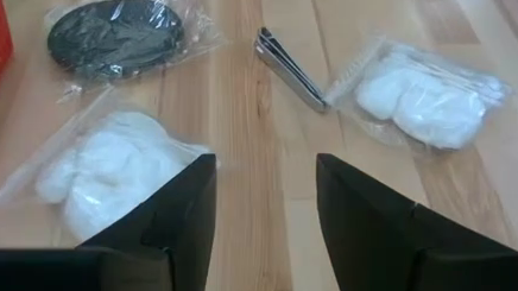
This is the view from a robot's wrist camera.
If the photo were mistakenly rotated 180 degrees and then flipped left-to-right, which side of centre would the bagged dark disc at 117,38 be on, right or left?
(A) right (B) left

B

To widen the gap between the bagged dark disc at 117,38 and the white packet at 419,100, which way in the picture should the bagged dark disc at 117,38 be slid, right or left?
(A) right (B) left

B

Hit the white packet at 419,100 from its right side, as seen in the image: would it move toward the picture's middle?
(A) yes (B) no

A

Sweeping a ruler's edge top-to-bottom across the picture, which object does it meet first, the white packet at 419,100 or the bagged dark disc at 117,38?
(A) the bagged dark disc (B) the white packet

A

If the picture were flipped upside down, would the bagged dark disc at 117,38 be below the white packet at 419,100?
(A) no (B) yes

B

